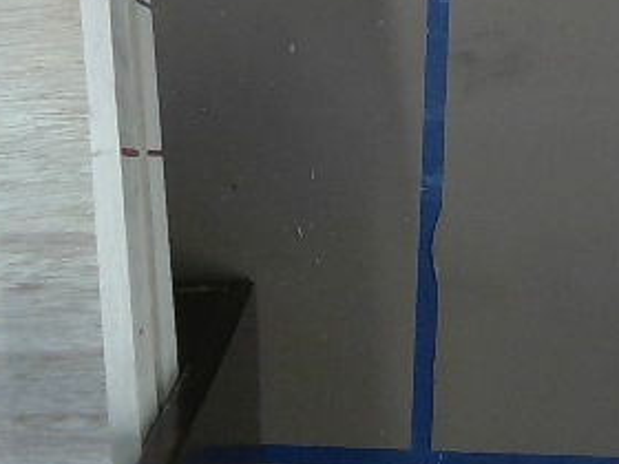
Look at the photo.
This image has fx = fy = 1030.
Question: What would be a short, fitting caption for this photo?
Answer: Blue tape lines beside pale wood

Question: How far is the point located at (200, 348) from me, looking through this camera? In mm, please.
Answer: 398mm.

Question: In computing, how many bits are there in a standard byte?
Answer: Eight

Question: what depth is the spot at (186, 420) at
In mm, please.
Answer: 332mm.

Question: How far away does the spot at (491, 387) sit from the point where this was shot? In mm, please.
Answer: 491mm.

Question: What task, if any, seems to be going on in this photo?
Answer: No clear action is visible, though the tape suggests an area has been marked out.

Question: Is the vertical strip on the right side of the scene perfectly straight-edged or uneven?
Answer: It is uneven, with a wavy edge partway down.

